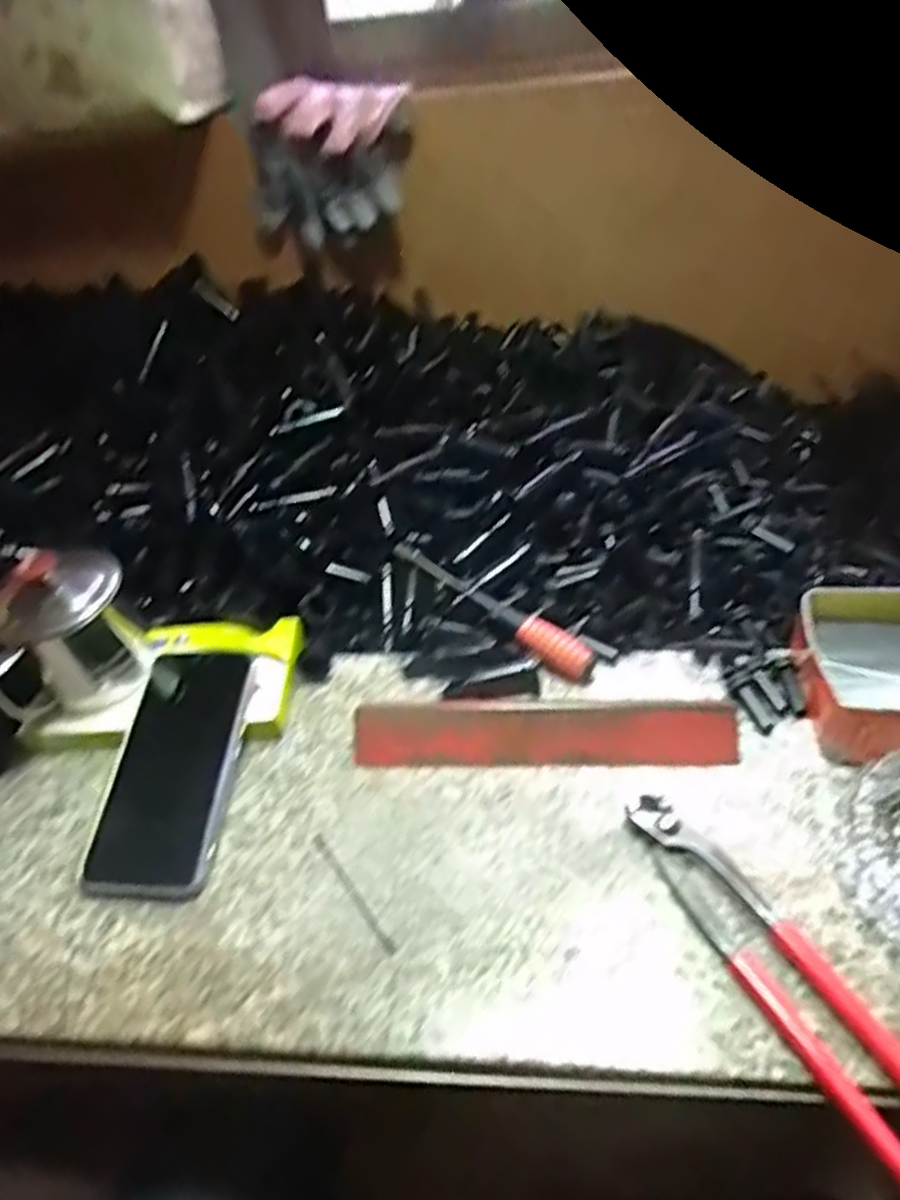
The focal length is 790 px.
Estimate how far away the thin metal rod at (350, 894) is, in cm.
43.5
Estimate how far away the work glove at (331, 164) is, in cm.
64.7
